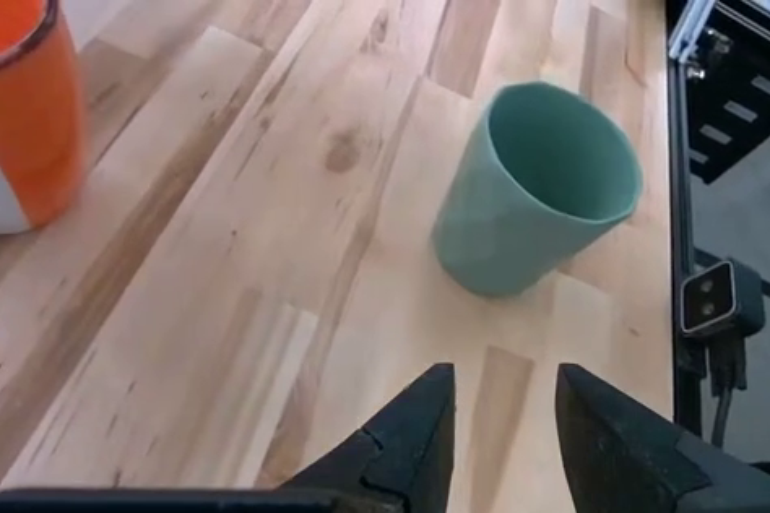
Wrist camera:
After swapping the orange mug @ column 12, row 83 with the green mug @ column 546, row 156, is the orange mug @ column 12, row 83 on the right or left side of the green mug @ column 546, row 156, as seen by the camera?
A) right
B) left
A) right
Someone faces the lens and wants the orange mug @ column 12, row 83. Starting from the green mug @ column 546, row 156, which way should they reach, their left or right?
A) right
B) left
A) right
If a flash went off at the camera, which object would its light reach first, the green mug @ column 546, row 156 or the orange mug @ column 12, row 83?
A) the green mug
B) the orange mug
B) the orange mug
